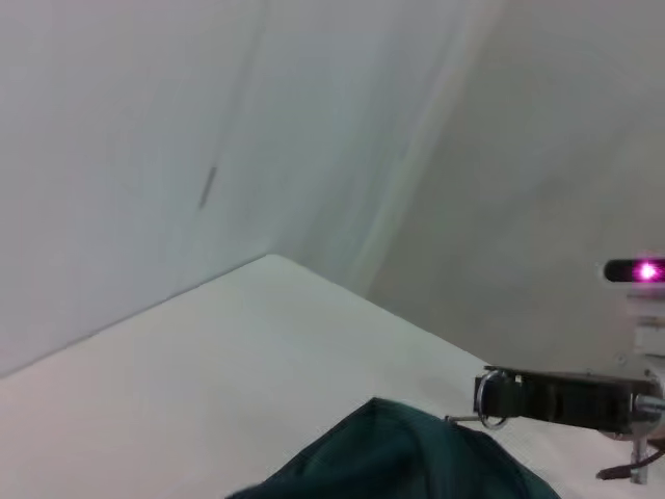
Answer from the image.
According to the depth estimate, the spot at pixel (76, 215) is 45.5 cm from the camera.
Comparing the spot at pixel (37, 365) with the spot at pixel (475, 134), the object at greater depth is the spot at pixel (475, 134).
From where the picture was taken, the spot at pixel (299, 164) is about 79.6 cm away.
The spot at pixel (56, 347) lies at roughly 51.5 cm from the camera.
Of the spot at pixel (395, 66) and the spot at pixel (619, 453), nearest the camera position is the spot at pixel (619, 453).
